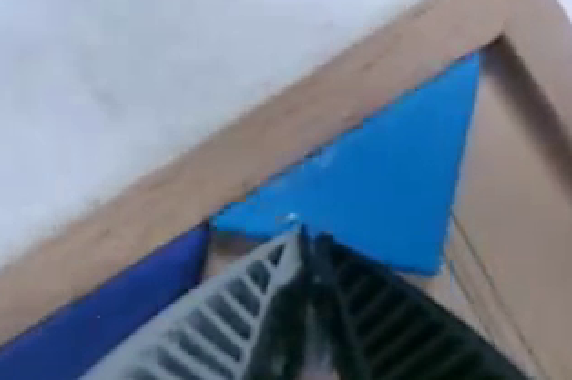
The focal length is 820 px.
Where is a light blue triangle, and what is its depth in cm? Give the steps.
Position in the image: (376, 188)
Edges: (341, 134), (429, 273)
Size in the image = √((429 − 341)² + (273 − 134)²) = 165 px
Real size ≈ 2.6 cm
Depth = focal length × real size / size in the image = 820 × 2.6 / 165 = 12.9 cm
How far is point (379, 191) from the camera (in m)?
0.13
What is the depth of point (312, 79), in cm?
12.8
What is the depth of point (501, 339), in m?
0.14
